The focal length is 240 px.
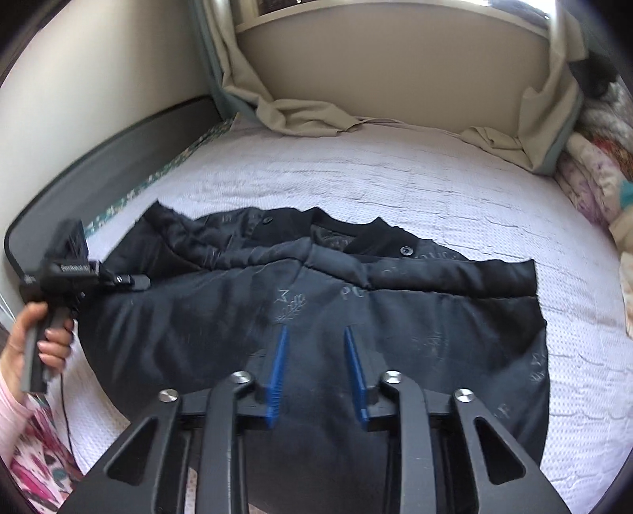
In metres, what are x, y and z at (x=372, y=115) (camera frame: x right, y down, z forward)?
(0.214, -0.564, 0.737)

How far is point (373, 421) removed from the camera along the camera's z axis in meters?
0.063

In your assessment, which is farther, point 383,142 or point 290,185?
point 383,142

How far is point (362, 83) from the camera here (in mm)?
655

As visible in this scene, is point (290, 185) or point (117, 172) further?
point (117, 172)

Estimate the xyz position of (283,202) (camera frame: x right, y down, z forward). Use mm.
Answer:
(-54, -125, 433)

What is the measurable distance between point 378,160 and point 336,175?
11.8 centimetres

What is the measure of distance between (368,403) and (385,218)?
334 mm

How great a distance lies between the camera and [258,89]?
2.362 ft

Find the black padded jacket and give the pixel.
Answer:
[316, 316]

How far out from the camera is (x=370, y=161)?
0.501 meters

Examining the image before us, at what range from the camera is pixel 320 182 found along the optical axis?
46.1 cm

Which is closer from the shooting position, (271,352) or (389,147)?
(271,352)

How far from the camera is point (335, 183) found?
45.1cm

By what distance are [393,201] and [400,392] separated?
374 mm

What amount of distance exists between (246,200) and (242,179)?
0.345 feet

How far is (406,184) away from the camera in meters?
0.421

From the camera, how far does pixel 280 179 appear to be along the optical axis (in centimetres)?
49.3
